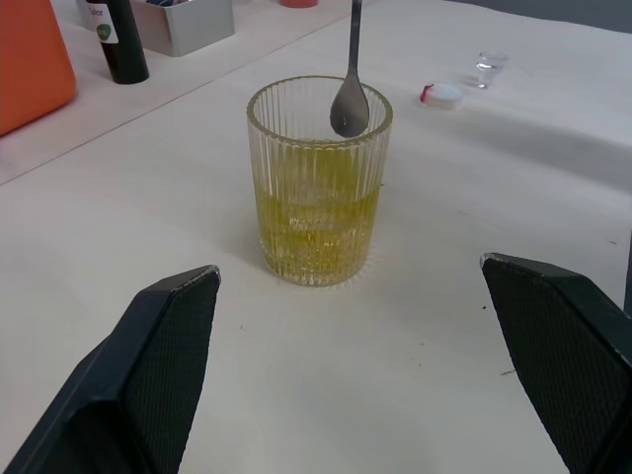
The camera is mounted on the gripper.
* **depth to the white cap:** 370 millimetres
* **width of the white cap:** 40 millimetres
